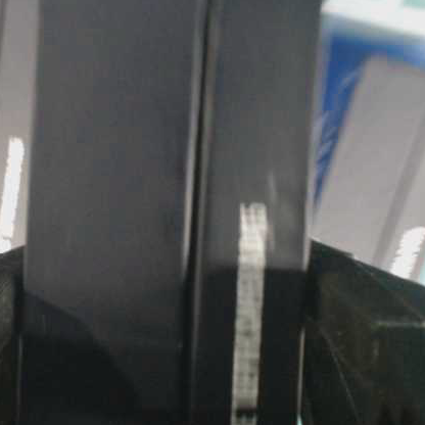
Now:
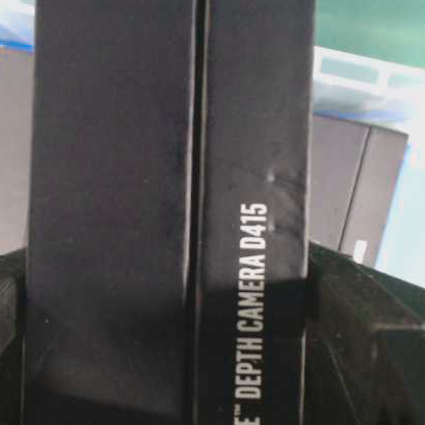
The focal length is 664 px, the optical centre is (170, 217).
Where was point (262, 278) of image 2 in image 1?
moved
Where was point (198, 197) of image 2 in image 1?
moved
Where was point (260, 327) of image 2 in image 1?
moved
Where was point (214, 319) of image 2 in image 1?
moved
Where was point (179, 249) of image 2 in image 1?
moved
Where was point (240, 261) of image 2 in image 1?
moved
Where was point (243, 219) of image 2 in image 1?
moved
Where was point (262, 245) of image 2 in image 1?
moved
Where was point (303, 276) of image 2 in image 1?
on the gripper
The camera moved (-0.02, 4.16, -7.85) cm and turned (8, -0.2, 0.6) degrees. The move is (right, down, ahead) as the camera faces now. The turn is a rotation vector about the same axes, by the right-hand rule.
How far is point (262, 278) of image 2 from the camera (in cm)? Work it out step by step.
Match in image 1: it moved, so can't triangulate
Depth ≈ 12.1 cm
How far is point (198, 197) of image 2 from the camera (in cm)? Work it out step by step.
Match in image 1: it moved, so can't triangulate
Depth ≈ 12.0 cm
